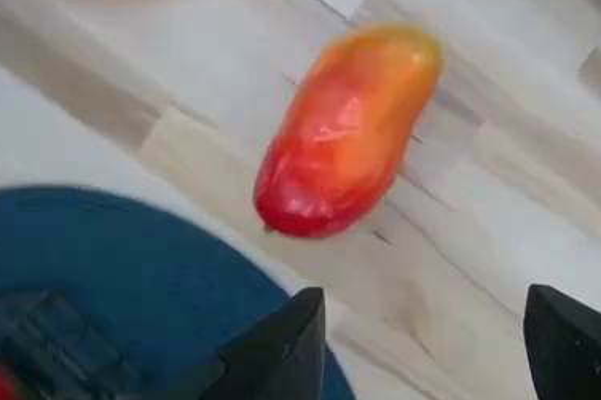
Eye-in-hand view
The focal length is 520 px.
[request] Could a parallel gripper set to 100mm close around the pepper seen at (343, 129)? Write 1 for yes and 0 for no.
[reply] 1
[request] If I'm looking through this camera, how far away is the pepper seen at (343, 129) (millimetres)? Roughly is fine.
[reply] 235mm
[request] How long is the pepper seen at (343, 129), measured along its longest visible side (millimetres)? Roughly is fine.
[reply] 112mm
